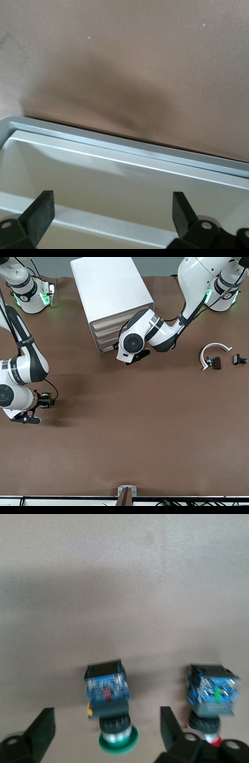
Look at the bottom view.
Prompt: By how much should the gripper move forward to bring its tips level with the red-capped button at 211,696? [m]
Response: 0.011 meters

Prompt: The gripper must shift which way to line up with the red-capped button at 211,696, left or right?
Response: right

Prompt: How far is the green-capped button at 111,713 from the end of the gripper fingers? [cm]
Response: 0.6 centimeters

